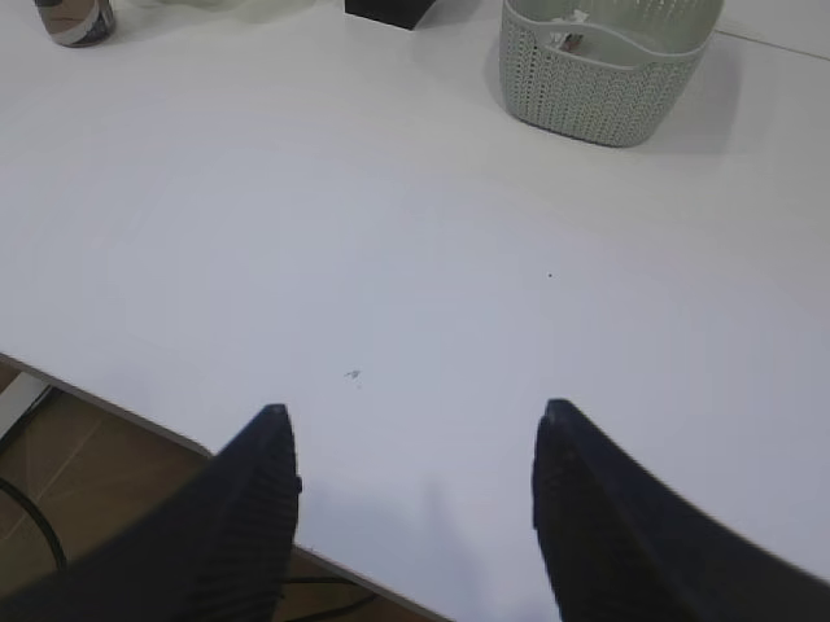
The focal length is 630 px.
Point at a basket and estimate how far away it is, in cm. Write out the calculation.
Pixel: (594, 70)
Opposite edges: (501, 73), (691, 73)
Size in pixels = 691 - 501 = 190 px
True size ≈ 13.8 cm
Depth = focal length · true size / size in pixels = 630 · 13.8 / 190 = 45.8 cm
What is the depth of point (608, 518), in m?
0.085
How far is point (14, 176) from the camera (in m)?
0.461
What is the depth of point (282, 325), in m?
0.391
